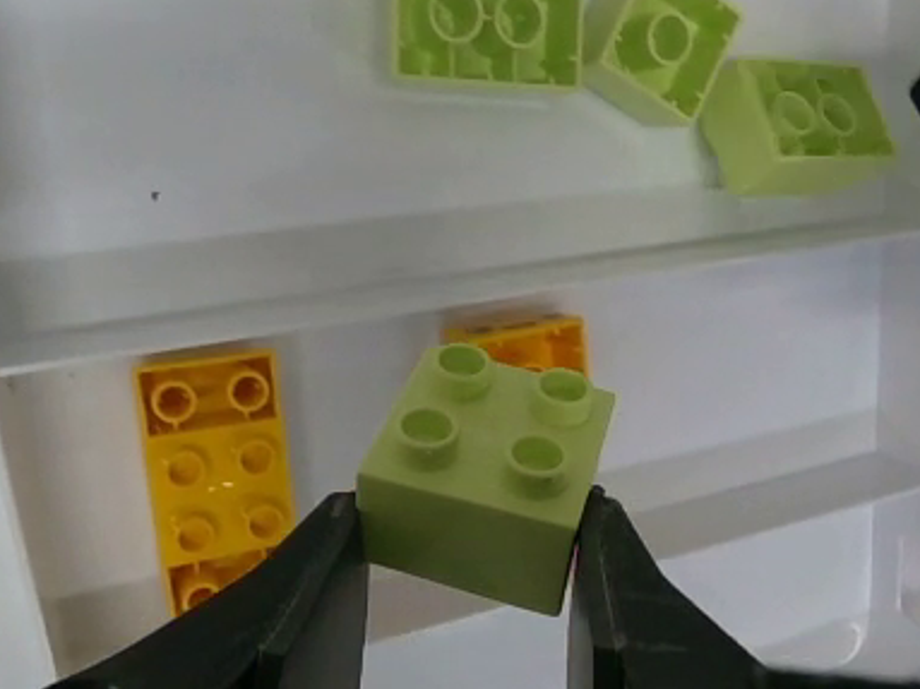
Does the lime brick at pixel (484, 454) have a width larger than 0.05 m? -> No.
camera to the lime brick at pixel (484, 454) distance pls
(in m) Leave out the unit. -> 0.140
